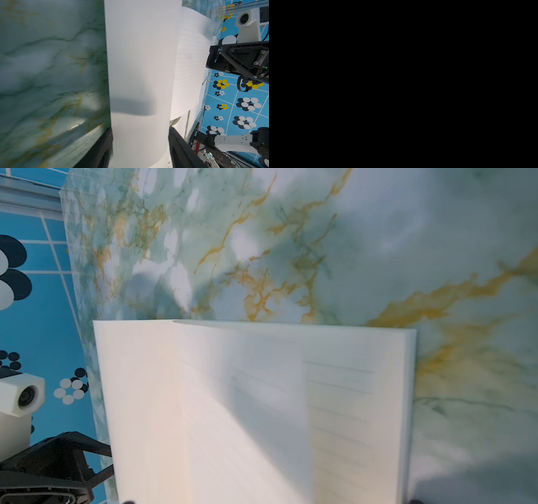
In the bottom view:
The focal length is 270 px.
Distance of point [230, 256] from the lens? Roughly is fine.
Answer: 6 in
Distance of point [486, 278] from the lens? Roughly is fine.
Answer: 3 in
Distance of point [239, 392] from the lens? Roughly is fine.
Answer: 6 in
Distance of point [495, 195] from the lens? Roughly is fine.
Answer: 3 in
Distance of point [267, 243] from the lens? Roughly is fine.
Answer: 5 in
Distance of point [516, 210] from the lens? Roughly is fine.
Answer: 3 in
